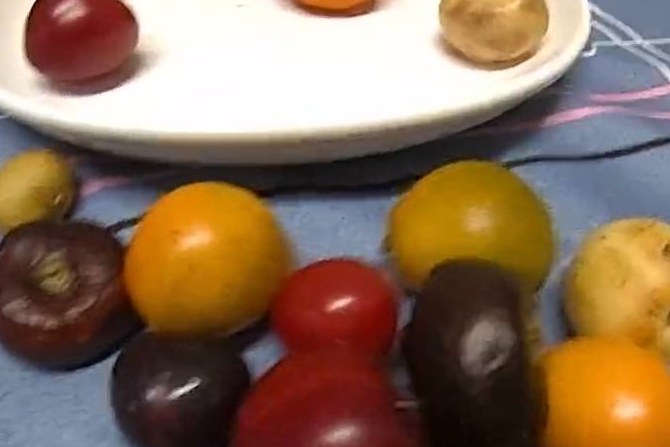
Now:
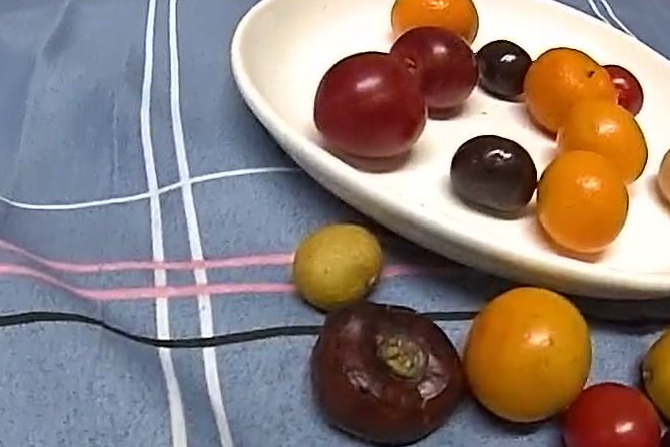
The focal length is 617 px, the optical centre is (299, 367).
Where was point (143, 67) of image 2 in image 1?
out of view
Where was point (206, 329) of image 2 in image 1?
out of view
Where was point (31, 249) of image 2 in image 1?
out of view
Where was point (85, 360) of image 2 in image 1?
out of view
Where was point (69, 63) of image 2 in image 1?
out of view
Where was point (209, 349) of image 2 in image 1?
out of view
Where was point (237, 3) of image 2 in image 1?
out of view
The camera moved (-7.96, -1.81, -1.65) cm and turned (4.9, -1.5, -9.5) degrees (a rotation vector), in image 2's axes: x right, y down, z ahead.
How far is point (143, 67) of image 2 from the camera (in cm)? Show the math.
Same point in image 1: out of view, so can't triangulate
Depth by eye: about 27.2 cm
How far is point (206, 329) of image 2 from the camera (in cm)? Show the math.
Same point in image 1: out of view, so can't triangulate
Depth by eye: about 18.6 cm
